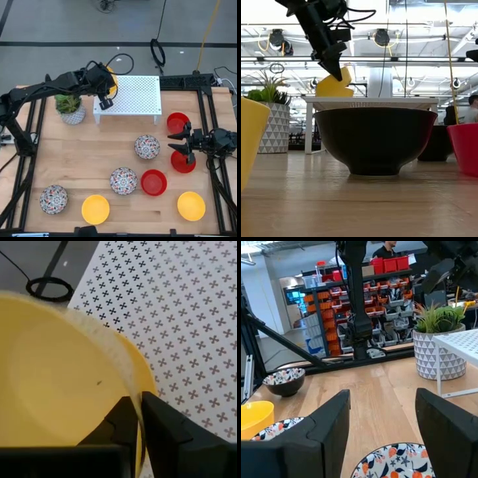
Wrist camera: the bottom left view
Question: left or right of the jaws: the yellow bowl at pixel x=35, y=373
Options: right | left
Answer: left

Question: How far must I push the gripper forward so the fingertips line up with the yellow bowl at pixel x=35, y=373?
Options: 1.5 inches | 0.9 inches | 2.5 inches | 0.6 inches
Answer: 1.5 inches

